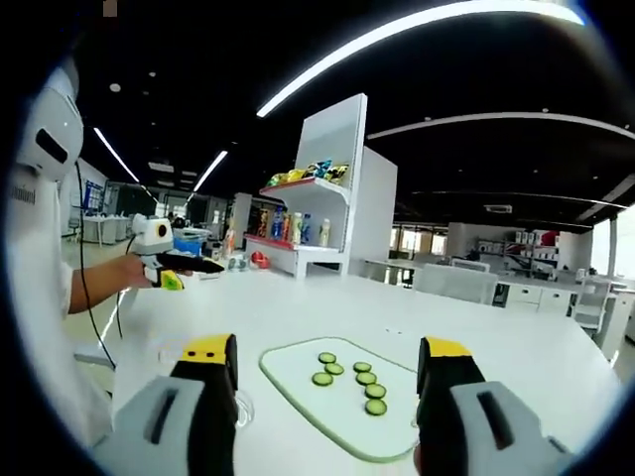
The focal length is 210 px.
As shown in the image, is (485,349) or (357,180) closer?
(485,349)

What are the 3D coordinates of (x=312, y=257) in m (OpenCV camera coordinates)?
(-0.098, 0.100, 1.109)

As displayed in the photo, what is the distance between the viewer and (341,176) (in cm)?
131.3

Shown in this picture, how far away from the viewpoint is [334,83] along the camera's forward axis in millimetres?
2152

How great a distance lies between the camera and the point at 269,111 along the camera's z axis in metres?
2.443

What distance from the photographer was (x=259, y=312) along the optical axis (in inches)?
20.29

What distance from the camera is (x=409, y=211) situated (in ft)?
17.695

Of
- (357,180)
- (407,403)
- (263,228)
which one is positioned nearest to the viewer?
(407,403)

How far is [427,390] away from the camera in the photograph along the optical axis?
6.1 centimetres

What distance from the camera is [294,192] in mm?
1380

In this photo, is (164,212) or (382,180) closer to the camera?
(382,180)

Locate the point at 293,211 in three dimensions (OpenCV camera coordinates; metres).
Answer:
(-0.292, -0.210, 1.610)

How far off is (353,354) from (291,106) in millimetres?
3344

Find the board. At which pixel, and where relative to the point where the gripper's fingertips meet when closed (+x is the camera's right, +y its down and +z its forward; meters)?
[342, 412], offset (0.004, 0.166, 0.071)

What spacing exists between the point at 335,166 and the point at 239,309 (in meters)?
1.159

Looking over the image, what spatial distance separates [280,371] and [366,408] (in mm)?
145

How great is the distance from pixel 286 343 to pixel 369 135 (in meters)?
3.508

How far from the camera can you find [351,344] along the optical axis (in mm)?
403
